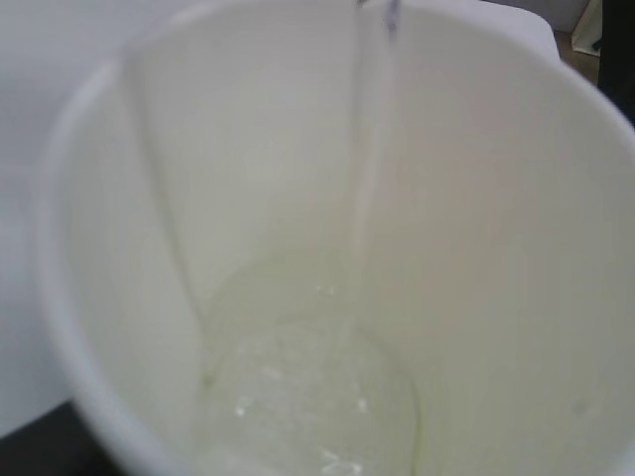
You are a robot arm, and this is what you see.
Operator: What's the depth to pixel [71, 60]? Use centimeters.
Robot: The distance from the camera to pixel [71, 60] is 31.3 centimetres.
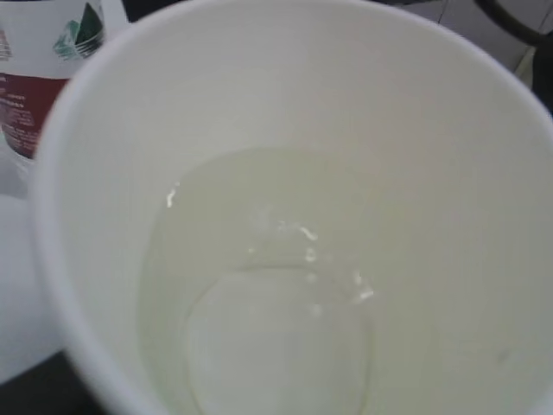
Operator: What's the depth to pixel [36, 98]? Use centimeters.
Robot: The distance from the camera to pixel [36, 98] is 19.2 centimetres.
